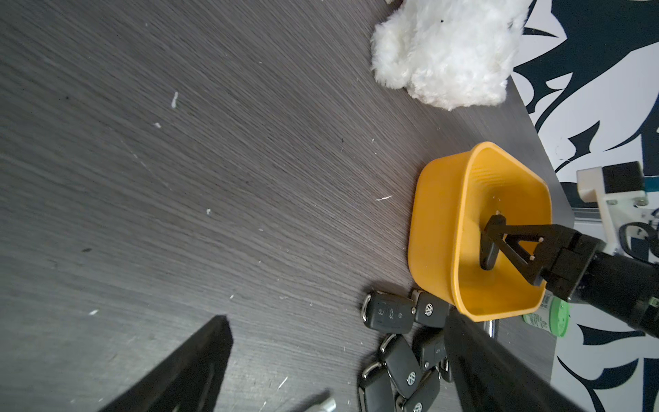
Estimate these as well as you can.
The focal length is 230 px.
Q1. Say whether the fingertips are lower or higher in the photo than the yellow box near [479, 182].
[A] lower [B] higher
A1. A

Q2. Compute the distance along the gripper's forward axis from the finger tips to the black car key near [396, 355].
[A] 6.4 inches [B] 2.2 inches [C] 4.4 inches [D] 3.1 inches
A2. D

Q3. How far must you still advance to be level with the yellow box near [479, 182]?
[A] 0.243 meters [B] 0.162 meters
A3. A

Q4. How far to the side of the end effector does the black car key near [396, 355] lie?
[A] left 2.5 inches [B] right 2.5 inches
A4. B

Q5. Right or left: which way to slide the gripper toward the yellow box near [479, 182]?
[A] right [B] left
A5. A

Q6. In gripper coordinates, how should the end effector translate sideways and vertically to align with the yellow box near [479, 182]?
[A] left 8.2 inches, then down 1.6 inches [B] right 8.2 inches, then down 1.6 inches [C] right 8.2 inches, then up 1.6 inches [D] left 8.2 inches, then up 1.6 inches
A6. B

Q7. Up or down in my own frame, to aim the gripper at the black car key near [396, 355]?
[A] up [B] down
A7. B

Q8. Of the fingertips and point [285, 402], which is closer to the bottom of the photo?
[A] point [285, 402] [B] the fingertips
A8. A

